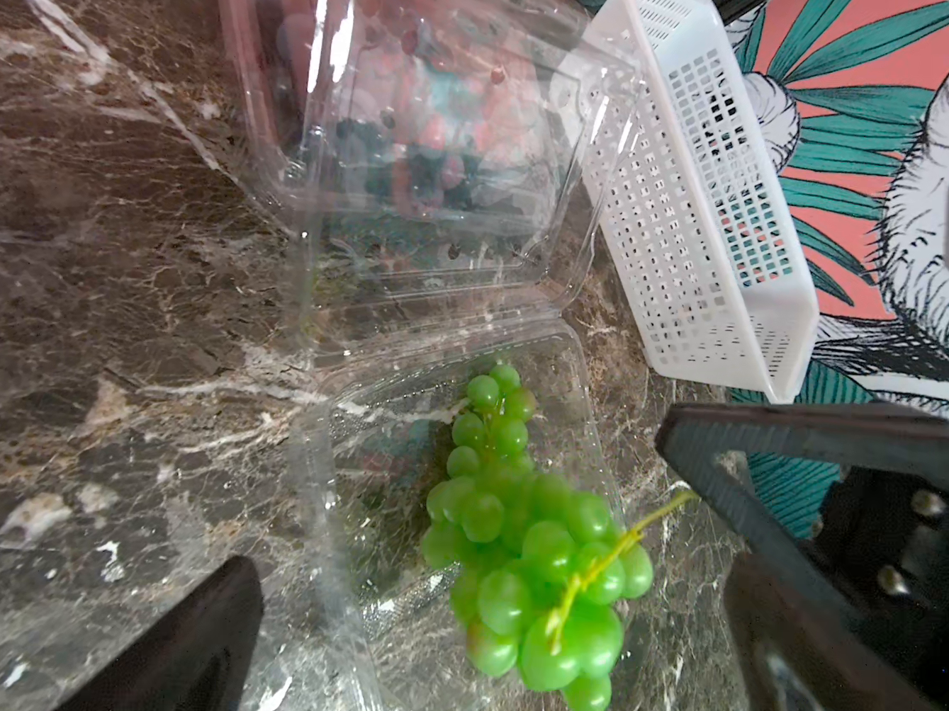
- In tool terms, how much left/right and up/down until the tool tip points at the container at x=440, y=107? (in cm) Use a full sentence.
- In its own frame, the gripper should go toward the container at x=440, y=107 by 2.0 cm left and 6.8 cm up.
- How far ahead of the fingertips, in the direction they point, is the container at x=440, y=107? (in cm) Use a full sentence.
- Counting only the direction the gripper points, the container at x=440, y=107 is ahead of the jaw tips by 15.7 cm.
- What's the forward offset of the white basket at x=695, y=222 from the fingertips along the tool axis? (in cm) Use a full sentence.
- The forward distance from the fingertips along the tool axis to the white basket at x=695, y=222 is 27.8 cm.
- how far is the white basket at x=695, y=222 off the gripper centerline, left or right? (in cm) Use a full sentence.
- The side-to-side move that centers the gripper on the white basket at x=695, y=222 is 15.3 cm right.
